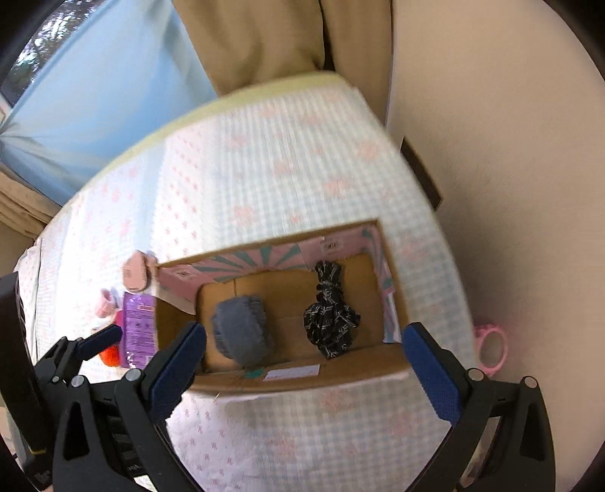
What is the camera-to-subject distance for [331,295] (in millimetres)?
289

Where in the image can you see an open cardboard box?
[303,380]

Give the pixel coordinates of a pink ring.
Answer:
(491, 348)

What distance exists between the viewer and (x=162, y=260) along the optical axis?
395mm

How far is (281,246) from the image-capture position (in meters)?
0.268

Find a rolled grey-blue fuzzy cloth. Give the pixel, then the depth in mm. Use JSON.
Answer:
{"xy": [242, 335], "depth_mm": 265}

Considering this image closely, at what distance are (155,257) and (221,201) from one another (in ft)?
0.581

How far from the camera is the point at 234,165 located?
433 mm

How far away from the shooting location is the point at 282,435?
26.3cm

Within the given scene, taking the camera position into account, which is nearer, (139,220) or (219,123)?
(139,220)

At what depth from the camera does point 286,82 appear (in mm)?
513

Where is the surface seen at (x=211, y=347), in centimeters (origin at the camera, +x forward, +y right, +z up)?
(31.8, -14.0, -13.6)

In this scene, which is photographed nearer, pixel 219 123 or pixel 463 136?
pixel 463 136

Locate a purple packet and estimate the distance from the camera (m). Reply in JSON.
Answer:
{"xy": [138, 327], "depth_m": 0.327}

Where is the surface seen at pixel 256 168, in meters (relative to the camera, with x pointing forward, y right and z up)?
(0.419, -0.090, 0.174)

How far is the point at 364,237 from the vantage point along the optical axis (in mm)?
276

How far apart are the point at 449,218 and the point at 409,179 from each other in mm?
251

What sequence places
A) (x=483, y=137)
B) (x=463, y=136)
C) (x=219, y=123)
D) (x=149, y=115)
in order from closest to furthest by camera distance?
1. (x=483, y=137)
2. (x=463, y=136)
3. (x=219, y=123)
4. (x=149, y=115)

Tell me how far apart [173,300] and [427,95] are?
682mm

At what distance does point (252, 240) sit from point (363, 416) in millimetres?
316

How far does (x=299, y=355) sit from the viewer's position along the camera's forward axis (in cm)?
29.7

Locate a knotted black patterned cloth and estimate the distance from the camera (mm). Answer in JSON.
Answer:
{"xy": [330, 322], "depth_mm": 277}
